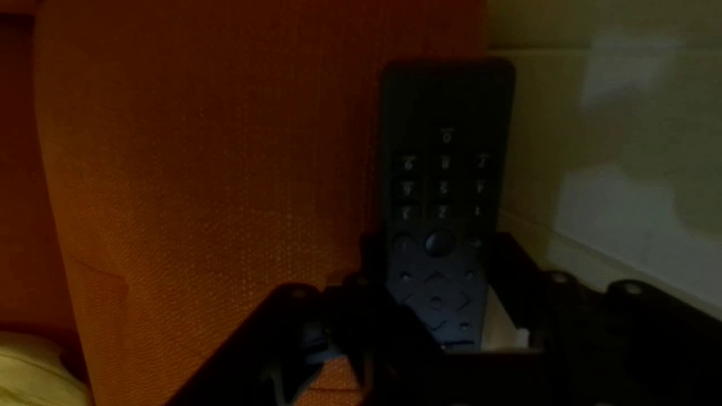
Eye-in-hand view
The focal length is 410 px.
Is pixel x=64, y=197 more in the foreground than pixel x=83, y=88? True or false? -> false
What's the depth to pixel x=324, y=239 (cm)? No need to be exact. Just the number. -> 17
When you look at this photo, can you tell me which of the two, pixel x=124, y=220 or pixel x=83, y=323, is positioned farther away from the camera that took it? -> pixel x=83, y=323
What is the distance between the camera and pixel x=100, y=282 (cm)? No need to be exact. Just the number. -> 31
